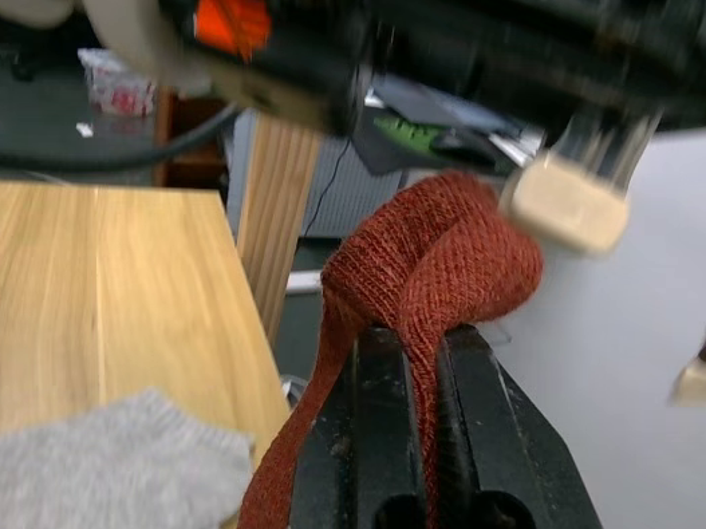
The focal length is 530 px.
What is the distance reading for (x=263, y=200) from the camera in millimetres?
443

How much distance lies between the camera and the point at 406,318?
0.086 m

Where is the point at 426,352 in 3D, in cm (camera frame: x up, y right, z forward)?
(-1.4, 1.1, 8.1)

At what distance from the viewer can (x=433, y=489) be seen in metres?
0.069

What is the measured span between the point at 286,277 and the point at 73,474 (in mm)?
273

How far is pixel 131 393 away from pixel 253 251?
0.662 ft

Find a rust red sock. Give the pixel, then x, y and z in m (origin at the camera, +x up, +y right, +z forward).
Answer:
(426, 272), at (-0.001, 0.013, 0.092)

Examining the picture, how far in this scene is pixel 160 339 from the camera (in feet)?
1.086

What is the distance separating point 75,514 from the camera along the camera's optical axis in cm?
22.9

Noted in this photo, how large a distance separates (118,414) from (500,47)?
26.3 cm

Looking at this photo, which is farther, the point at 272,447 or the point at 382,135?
the point at 382,135

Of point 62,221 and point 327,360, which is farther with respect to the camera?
point 62,221

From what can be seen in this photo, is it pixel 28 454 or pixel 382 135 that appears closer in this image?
pixel 28 454

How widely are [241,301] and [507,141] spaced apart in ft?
2.512

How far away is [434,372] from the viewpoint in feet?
0.256

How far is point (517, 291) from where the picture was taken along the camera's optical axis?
0.098 metres

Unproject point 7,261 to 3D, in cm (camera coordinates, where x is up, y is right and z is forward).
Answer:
(0.2, -22.6, 34.6)

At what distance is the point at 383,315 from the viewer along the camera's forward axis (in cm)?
9.2
